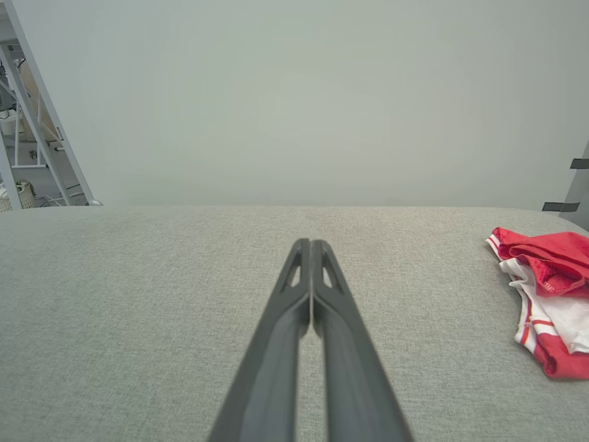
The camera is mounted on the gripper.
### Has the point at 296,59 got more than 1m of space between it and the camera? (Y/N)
N

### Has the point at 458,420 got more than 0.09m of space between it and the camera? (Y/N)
Y

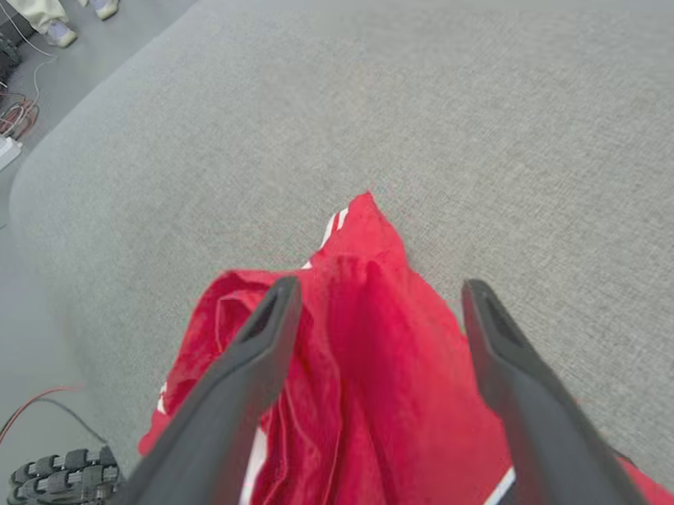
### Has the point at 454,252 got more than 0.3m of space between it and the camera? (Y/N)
N

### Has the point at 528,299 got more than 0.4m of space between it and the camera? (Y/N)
N

